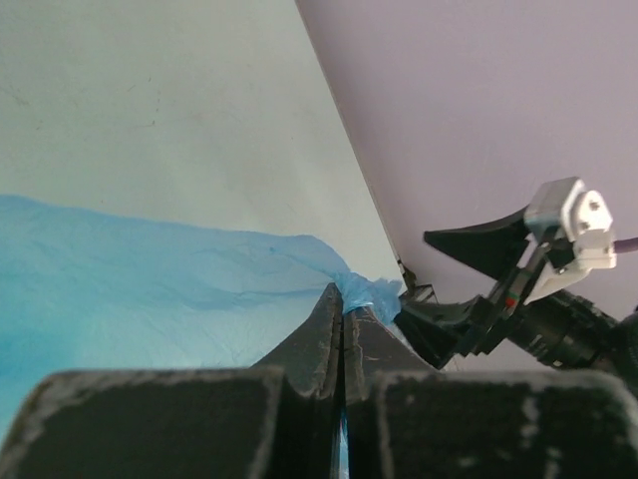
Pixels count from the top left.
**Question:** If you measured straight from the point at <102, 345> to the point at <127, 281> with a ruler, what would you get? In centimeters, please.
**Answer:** 7.3 centimeters.

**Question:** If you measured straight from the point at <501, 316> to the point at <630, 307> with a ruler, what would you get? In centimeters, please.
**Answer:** 55.9 centimeters.

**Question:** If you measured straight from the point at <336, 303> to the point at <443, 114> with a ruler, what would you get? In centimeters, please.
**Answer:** 71.9 centimeters.

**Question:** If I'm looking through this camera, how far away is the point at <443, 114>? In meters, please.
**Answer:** 0.759 meters.

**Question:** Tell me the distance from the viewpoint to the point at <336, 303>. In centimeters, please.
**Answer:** 11.9 centimeters.

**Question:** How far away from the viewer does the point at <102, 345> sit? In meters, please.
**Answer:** 0.462 meters.

